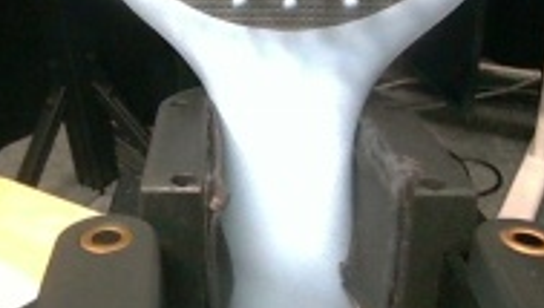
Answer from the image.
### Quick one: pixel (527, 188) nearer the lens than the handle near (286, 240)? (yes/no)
No.

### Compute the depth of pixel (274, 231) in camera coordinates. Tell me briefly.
Pixel (274, 231) is at a depth of 9 centimetres.

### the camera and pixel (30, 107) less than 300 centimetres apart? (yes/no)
Yes.

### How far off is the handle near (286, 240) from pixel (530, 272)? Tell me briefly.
Pixel (530, 272) and the handle near (286, 240) are 4 centimetres apart.

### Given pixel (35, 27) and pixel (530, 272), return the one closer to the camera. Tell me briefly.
Between pixel (35, 27) and pixel (530, 272), the one more in the foreground is pixel (530, 272).

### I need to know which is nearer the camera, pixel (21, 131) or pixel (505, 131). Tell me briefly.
Comparing how far pixel (21, 131) and pixel (505, 131) are from the camera, the nearer is pixel (21, 131).

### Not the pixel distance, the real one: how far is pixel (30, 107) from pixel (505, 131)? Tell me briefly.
A straight line from pixel (30, 107) to pixel (505, 131) would be 127 centimetres long.

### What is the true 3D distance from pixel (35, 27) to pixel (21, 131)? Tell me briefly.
The distance separating pixel (35, 27) and pixel (21, 131) is roughly 25 centimetres.

